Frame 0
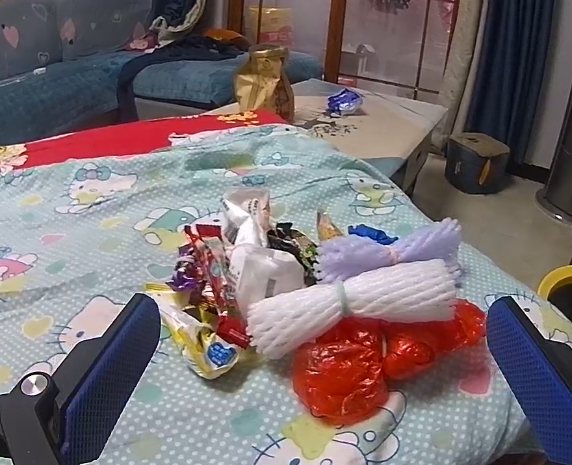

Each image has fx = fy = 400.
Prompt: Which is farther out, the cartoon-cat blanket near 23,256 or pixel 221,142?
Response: As for the cartoon-cat blanket near 23,256 and pixel 221,142, the farther away is pixel 221,142.

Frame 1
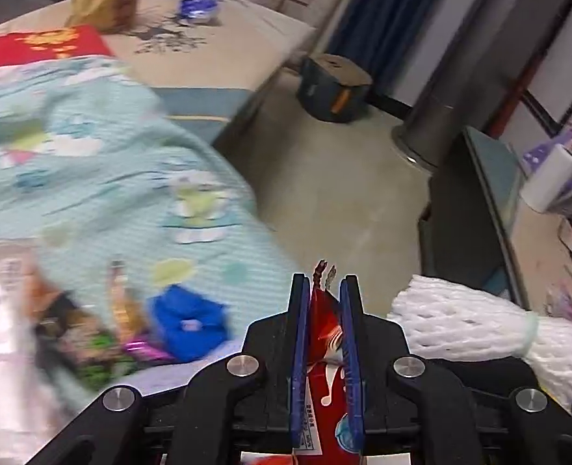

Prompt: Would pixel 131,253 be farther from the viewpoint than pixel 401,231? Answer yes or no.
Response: No

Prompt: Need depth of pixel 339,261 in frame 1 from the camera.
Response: Pixel 339,261 in frame 1 is at a depth of 1.23 m.

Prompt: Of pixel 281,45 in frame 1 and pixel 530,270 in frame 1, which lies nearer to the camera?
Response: For pixel 281,45 in frame 1 versus pixel 530,270 in frame 1, closer to the camera is pixel 530,270 in frame 1.

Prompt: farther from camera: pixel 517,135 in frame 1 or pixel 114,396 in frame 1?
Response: Seen from the camera, of pixel 517,135 in frame 1 and pixel 114,396 in frame 1 the further one is pixel 517,135 in frame 1.

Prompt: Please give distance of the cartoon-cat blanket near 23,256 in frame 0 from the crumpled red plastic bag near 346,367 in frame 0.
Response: Taking depth into account, the cartoon-cat blanket near 23,256 in frame 0 and the crumpled red plastic bag near 346,367 in frame 0 are 0.35 m apart.

